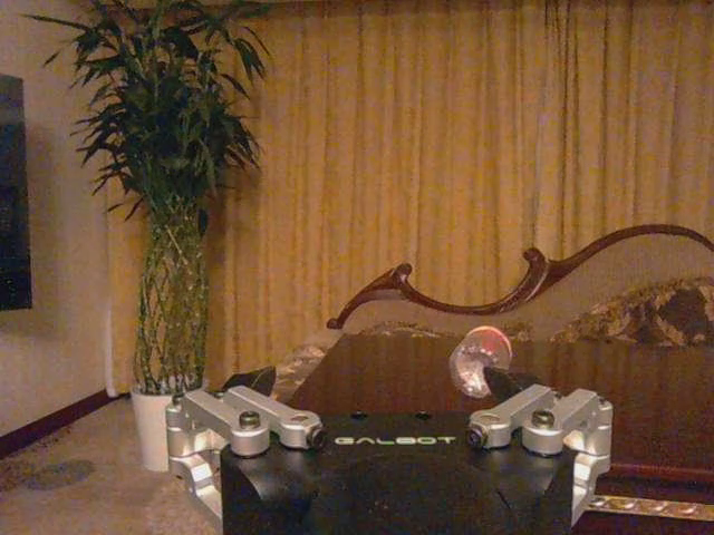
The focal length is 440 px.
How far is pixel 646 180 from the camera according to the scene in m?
2.332

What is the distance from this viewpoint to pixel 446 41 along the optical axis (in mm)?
2395

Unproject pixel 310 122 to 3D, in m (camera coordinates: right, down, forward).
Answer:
(-0.274, -0.857, 2.486)

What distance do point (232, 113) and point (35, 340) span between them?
5.139 ft

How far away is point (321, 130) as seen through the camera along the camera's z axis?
2.482 m

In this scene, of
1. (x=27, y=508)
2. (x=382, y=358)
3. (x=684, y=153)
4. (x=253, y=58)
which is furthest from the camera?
(x=684, y=153)

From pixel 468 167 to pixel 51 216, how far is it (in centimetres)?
221.4

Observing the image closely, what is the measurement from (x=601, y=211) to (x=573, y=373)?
2.097 meters

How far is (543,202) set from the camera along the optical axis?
236.9cm

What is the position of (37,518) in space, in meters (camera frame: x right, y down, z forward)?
(-1.156, 0.885, 1.566)

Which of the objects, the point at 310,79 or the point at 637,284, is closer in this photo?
the point at 637,284

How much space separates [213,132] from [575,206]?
1865 millimetres

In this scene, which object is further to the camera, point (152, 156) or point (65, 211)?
point (65, 211)

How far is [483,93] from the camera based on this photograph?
2.384 m

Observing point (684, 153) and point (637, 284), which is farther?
point (684, 153)

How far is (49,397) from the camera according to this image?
2248mm

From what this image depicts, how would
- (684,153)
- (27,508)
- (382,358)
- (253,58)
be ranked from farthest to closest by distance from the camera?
(684,153) > (253,58) > (27,508) > (382,358)

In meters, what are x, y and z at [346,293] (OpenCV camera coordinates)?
(-0.073, 0.119, 2.530)

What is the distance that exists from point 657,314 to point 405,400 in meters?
1.522

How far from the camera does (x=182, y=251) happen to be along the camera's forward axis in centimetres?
189.3

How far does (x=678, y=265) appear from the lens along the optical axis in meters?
1.784

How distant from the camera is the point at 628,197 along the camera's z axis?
2.342 meters

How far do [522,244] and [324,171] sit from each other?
1.168 m
